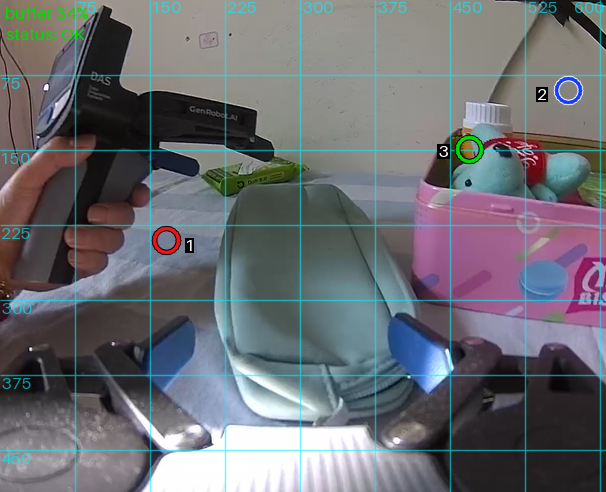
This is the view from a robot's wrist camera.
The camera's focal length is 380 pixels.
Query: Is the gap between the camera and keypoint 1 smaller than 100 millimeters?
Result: no
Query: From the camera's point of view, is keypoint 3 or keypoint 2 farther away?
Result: keypoint 2
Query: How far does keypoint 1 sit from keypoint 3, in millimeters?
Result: around 305 millimeters
